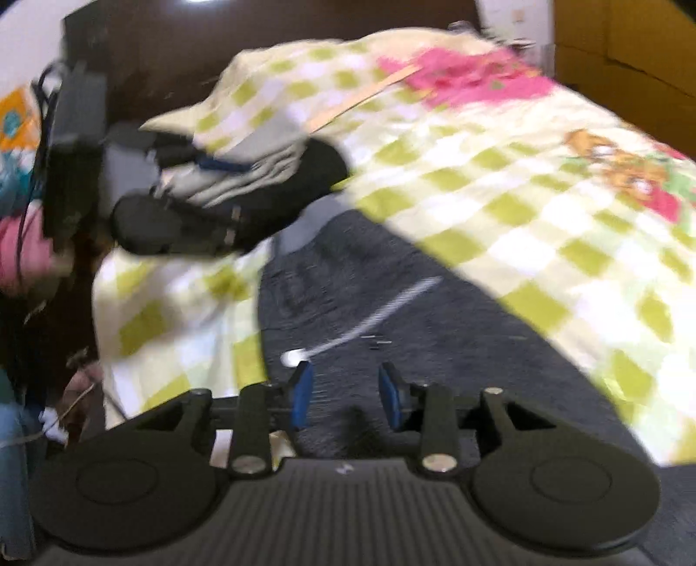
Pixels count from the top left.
Q1. depth check: the green-and-white checked bed cover at 500,182 vs the dark grey tweed pants at 414,313, which is farther
Tell me briefly.
A1. The farther one is the green-and-white checked bed cover.

Q2. Tell me the depth offset from the spot at pixel 158,311 to the spot at pixel 567,126. Roughly is fine. Tell me briefly.
A2. Depth difference is 287 millimeters.

Q3. At what distance from the camera does the spot at pixel 175,200 appear? Roughly is fine. Tell me briefly.
A3. Looks like 177 millimeters.

Q4. For this image, determine the depth of the spot at pixel 550,109. Roughly is fine. Tell me briefly.
A4. It's 654 millimeters away.

Q5. Check if the spot at pixel 296,482 is closer to camera than the spot at pixel 383,293. Answer yes or no.
A5. Yes.

Q6. Please tell me the depth of the spot at pixel 278,408 as seen from the camera. Roughly is fine. Tell me briefly.
A6. About 84 millimeters.

